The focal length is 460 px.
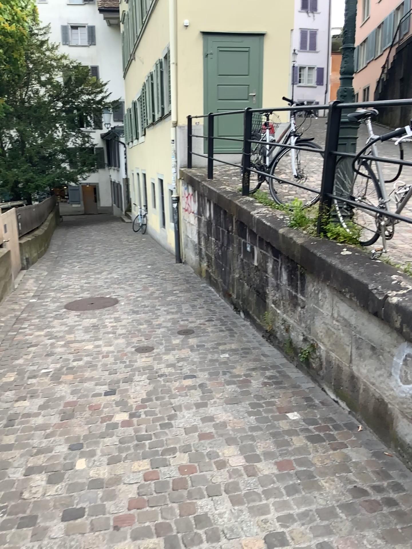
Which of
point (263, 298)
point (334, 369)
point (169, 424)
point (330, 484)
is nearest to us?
point (330, 484)

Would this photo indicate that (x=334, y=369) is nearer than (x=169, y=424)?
No

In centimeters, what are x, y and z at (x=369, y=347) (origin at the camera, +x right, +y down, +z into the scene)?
(99, 48, 275)

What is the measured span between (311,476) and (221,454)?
52 cm

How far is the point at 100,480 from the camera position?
245 centimetres

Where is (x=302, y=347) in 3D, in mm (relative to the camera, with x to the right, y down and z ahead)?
(804, 652, 3764)

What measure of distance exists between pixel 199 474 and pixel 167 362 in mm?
1640

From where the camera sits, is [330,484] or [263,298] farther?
[263,298]

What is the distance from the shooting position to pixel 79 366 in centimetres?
404

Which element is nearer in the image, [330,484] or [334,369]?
[330,484]

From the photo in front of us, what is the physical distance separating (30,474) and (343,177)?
2.93 meters

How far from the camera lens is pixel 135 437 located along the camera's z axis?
112 inches

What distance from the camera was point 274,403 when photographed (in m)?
3.23

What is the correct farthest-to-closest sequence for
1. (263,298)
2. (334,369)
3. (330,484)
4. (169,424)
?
1. (263,298)
2. (334,369)
3. (169,424)
4. (330,484)

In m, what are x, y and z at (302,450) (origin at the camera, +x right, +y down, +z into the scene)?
(0.56, 1.05, 2.64)

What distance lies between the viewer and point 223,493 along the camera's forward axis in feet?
7.55

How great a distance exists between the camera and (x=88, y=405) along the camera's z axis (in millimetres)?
3311

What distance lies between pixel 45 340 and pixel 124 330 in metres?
0.83

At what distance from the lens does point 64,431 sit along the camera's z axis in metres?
2.97

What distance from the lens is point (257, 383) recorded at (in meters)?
3.56

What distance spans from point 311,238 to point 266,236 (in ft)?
2.17

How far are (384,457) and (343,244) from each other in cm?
141

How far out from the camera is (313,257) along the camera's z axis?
3279 mm
